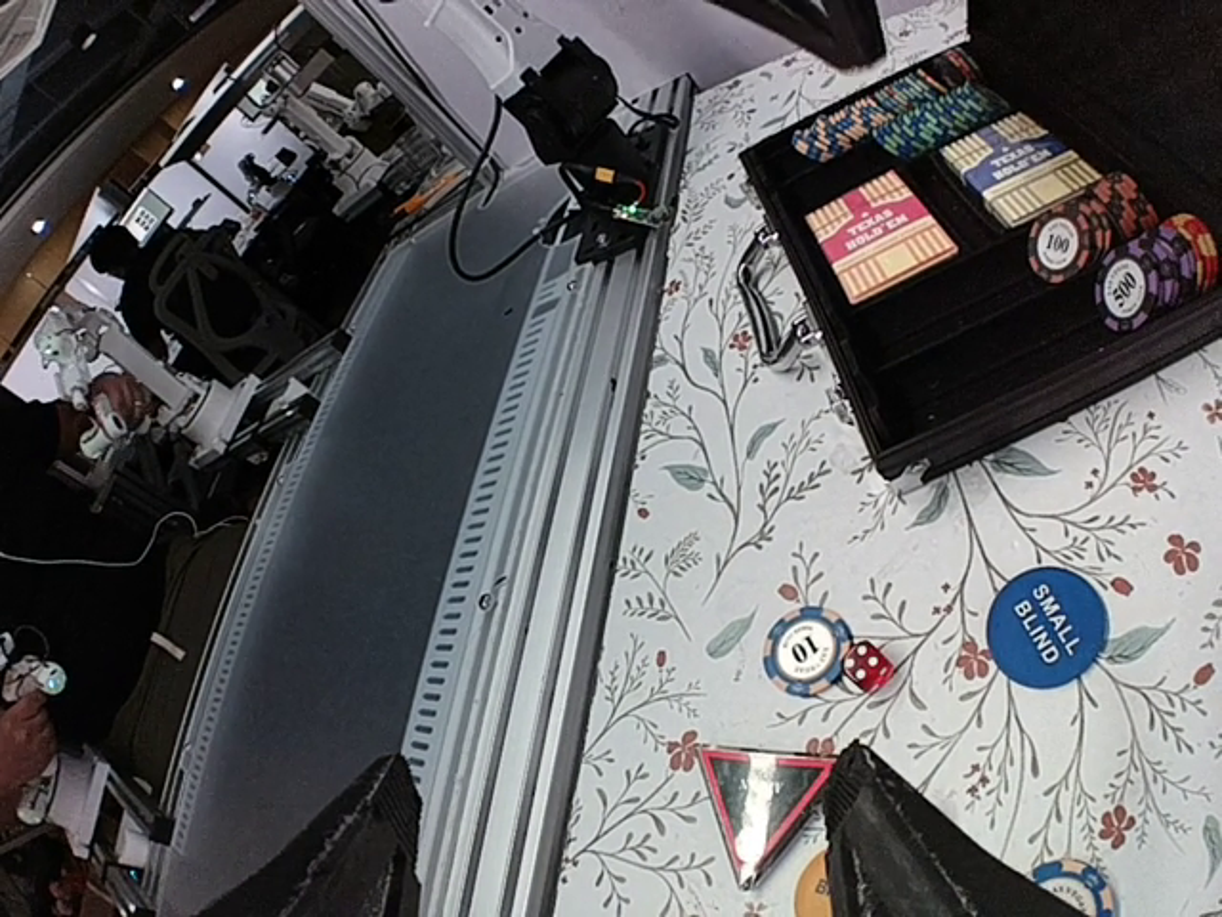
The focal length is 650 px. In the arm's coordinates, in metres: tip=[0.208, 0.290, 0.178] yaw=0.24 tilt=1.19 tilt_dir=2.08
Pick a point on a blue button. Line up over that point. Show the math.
Blue button: pixel (1051, 625)
Spot straight below the gripper: (873, 825)
Error right in the picture ≈ 0.084 m
Error up in the picture ≈ 0.057 m
Picture right, in the arm's axes = (cos(yaw), sin(yaw)) = (cos(0.24), sin(0.24)) = (0.971, 0.238)
Picture up, in the arm's axes = (-sin(yaw), cos(yaw)) = (-0.238, 0.971)
Move = error right × picture right + error up × picture up = 0.084 × (0.971, 0.238) + 0.057 × (-0.238, 0.971) = (0.068, 0.075) m
Target = tip + move = (0.208, 0.290) + (0.068, 0.075) = (0.276, 0.365) m
Length of the move = √(0.068² + 0.075²) = 0.101 m
Lined up already (within 0.02 m)? 0.101 ≥ 0.02, so no
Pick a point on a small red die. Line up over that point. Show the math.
Small red die: pixel (867, 667)
Spot straight below the gripper: (873, 825)
Error right in the picture ≈ 0.011 m
Error up in the picture ≈ 0.061 m
Picture right, in the arm's axes = (cos(yaw), sin(yaw)) = (cos(0.24), sin(0.24)) = (0.971, 0.238)
Picture up, in the arm's axes = (-sin(yaw), cos(yaw)) = (-0.238, 0.971)
Move = error right × picture right + error up × picture up = 0.011 × (0.971, 0.238) + 0.061 × (-0.238, 0.971) = (-0.004, 0.062) m
Target = tip + move = (0.208, 0.290) + (-0.004, 0.062) = (0.204, 0.352) m
Length of the move = √((-0.004)² + 0.062²) = 0.062 m
Lined up already (within 0.02 m)? 0.062 ≥ 0.02, so no
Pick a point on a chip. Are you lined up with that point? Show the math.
Chip: pixel (808, 640)
Spot straight below the gripper: (873, 825)
Error right in the picture ≈ -0.015 m
Error up in the picture ≈ 0.084 m
Picture right, in the arm's axes = (cos(yaw), sin(yaw)) = (cos(0.24), sin(0.24)) = (0.971, 0.238)
Picture up, in the arm's axes = (-sin(yaw), cos(yaw)) = (-0.238, 0.971)
Move = error right × picture right + error up × picture up = -0.015 × (0.971, 0.238) + 0.084 × (-0.238, 0.971) = (-0.035, 0.078) m
Target = tip + move = (0.208, 0.290) + (-0.035, 0.078) = (0.173, 0.368) m
Length of the move = √((-0.035)² + 0.078²) = 0.085 m
Lined up (within 0.02 m)? 0.085 ≥ 0.02, so no
